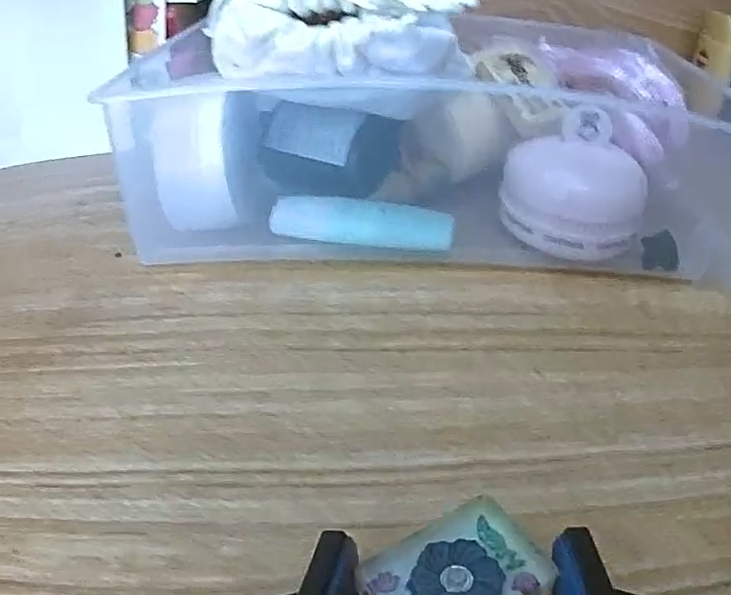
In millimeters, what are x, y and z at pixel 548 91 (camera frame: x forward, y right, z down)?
(184, 57, -70)

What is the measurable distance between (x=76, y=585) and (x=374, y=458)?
86mm

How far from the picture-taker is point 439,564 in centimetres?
11.1

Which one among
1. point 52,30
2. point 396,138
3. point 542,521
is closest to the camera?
point 542,521

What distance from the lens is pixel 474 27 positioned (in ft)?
1.017

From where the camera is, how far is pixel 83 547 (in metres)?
0.132

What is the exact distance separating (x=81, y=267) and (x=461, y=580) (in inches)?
7.94

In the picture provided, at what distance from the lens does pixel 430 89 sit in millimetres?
185

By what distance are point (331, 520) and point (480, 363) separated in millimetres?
73

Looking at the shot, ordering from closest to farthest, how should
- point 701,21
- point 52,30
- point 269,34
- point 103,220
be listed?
point 269,34 → point 103,220 → point 52,30 → point 701,21

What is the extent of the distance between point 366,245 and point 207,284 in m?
0.062

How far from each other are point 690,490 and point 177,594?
5.49 inches

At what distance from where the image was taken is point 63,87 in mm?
315

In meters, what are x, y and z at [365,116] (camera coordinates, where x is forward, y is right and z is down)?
(0.193, -0.001, -0.060)

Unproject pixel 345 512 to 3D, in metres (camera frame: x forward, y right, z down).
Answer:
(0.142, -0.006, 0.053)

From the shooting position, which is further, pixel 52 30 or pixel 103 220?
pixel 52 30

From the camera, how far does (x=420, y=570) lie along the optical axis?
0.111 meters

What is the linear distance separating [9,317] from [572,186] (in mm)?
220

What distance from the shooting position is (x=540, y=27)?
12.10 inches

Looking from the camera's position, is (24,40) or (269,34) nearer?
(269,34)

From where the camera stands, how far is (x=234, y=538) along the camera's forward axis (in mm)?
136

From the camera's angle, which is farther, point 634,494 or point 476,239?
point 476,239

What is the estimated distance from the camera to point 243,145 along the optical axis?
20.1 centimetres
